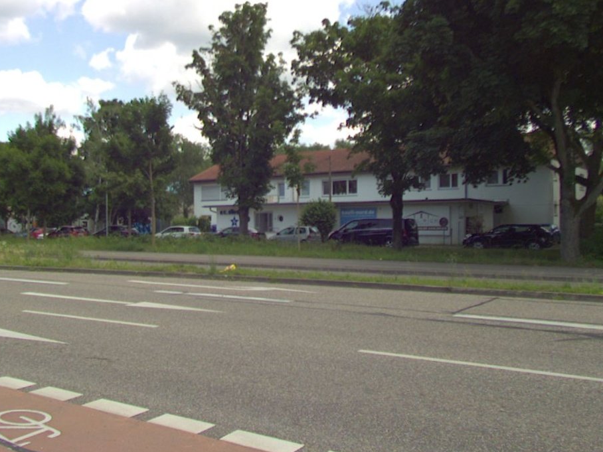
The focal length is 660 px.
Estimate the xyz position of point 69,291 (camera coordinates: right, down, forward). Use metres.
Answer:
(-4.90, 1.36, 13.48)

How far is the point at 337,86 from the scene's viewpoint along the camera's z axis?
33.0 meters

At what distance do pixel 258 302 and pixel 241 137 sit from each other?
28.1m

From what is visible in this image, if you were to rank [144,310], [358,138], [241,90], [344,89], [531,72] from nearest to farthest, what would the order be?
[144,310], [531,72], [344,89], [358,138], [241,90]

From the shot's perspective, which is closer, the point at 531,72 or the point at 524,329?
the point at 524,329

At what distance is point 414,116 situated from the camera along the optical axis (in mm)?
30675

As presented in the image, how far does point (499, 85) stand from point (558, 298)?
990cm

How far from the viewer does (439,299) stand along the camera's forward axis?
1249 centimetres

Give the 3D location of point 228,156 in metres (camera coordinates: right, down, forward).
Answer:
(-4.46, -4.14, 40.19)

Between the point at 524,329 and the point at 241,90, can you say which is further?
the point at 241,90

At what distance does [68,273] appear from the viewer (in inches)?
708

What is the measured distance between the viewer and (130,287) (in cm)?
1432

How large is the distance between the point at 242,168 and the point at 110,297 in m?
29.7

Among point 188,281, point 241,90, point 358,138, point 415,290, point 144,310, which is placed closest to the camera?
point 144,310

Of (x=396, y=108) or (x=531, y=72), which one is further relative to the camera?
(x=396, y=108)

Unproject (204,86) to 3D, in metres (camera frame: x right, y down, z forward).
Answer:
(-5.91, -8.26, 39.87)

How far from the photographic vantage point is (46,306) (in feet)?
36.0

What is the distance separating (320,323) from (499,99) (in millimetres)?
14183

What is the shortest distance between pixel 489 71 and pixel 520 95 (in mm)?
1499

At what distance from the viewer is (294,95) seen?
127 ft

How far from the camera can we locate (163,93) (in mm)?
33928

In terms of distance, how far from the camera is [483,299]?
40.9 feet

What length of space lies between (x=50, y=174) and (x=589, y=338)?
36201mm
